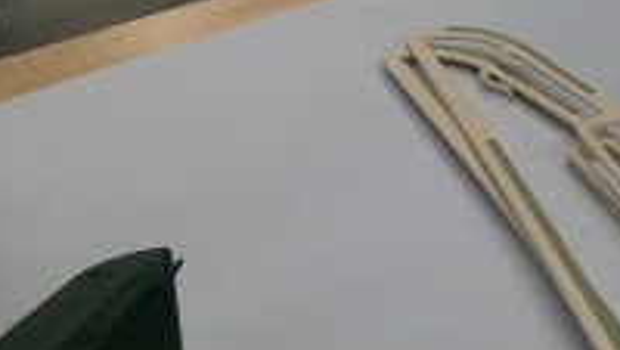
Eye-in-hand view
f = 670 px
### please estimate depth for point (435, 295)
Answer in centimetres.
28.4 centimetres

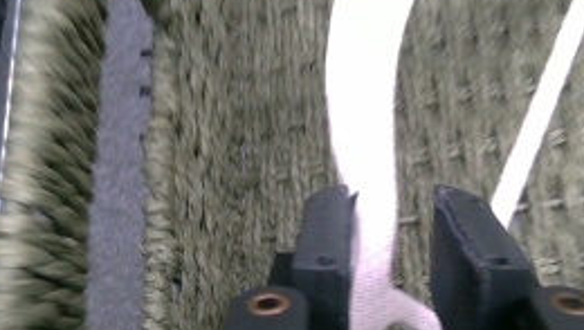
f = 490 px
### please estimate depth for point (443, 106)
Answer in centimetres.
18.2 centimetres

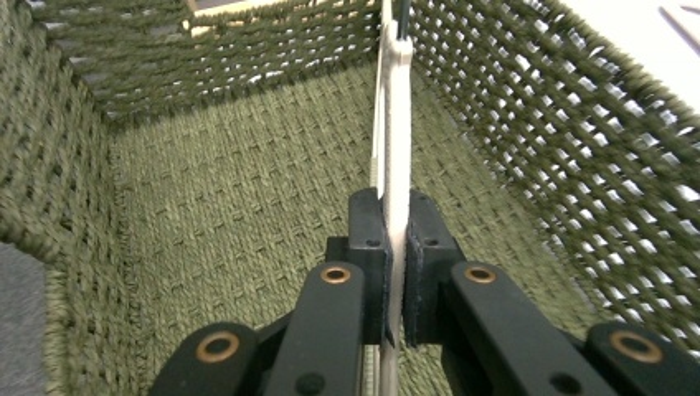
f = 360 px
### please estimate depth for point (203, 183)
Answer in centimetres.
24.1 centimetres

